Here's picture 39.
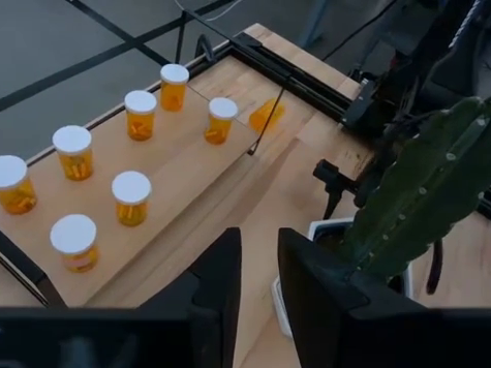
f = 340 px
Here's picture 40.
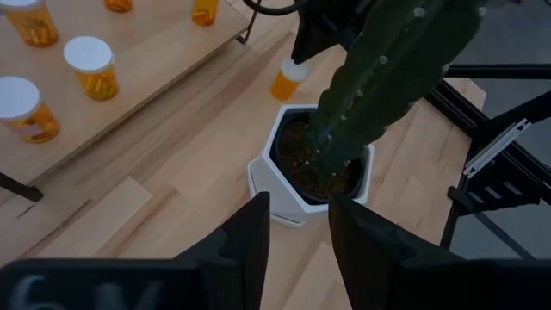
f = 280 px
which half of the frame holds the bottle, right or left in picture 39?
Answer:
Left.
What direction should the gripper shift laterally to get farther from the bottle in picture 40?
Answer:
Right.
